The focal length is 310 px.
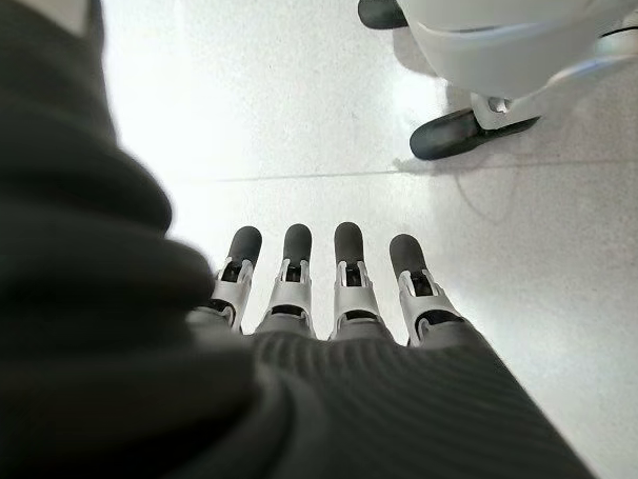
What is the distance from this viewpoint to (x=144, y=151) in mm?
703

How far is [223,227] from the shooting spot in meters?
0.68

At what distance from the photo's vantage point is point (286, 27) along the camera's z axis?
0.61m

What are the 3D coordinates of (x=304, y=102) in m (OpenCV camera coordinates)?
(-0.029, -0.271, 0.621)

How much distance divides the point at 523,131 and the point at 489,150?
56mm

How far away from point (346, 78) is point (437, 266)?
387 millimetres

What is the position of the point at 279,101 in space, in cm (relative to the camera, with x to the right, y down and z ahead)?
(-8.0, -27.9, 63.0)

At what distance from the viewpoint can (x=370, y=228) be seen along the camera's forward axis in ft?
1.97

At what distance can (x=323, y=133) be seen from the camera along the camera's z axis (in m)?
0.62

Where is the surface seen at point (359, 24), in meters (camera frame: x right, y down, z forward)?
(0.073, -0.394, 0.581)

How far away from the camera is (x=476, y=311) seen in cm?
56.6

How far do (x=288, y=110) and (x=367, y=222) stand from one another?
0.908 feet

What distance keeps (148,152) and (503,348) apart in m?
0.82

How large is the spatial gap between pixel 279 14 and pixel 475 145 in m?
0.45

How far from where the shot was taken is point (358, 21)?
58.0 cm

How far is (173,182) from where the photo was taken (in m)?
0.69

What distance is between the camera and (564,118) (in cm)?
51.3
